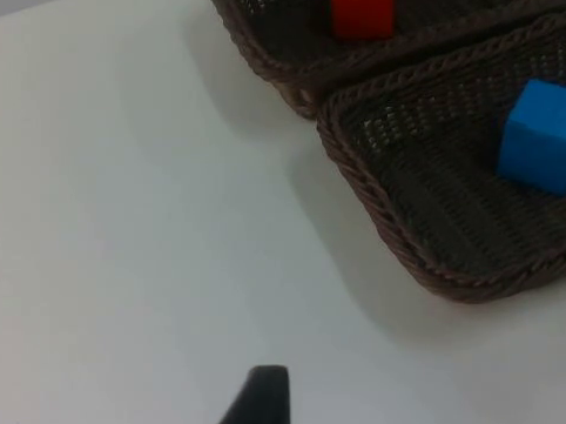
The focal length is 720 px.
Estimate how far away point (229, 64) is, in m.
0.64
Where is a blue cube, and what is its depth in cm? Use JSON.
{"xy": [546, 132], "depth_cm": 46.6}
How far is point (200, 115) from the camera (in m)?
0.59
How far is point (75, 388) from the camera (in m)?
0.44
